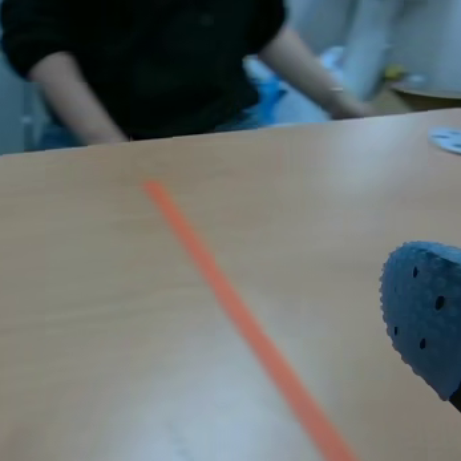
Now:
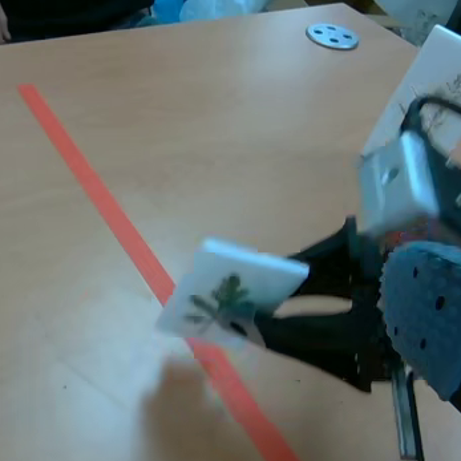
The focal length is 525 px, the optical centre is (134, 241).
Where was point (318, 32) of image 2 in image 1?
[440, 137]
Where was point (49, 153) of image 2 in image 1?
[176, 251]
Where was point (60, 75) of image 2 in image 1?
[182, 173]
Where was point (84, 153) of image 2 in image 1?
[210, 253]
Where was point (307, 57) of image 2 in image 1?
[432, 163]
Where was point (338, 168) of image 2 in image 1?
out of view
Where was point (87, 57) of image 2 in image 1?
[207, 157]
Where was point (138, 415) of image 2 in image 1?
out of view
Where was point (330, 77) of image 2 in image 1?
out of view
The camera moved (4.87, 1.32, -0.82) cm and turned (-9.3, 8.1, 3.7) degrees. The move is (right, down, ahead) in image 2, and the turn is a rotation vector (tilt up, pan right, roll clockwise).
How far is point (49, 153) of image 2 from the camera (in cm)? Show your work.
Match in image 1: (176, 251)
Lens distortion: small
Corrected for the turn = (176, 251) rotated by (9.3, -8.1, -3.7) degrees = (99, 165)
Disparity in x = 99 − 49 = 50 px
Pixels from centre = 99 − 134 = -35 px
Depth = (focal length × move right − pixels from centre × move ahead) ÷ disparity = (525 × 4.87 − (-35) × (-0.82)) ÷ 50 = (2556.75 − 28.7) ÷ 50 = 2528.05 ÷ 50 = 50.6 cm
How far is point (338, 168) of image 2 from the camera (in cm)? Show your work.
Match in image 1: out of view, so can't triangulate
Depth by eye ≈ 54.5 cm
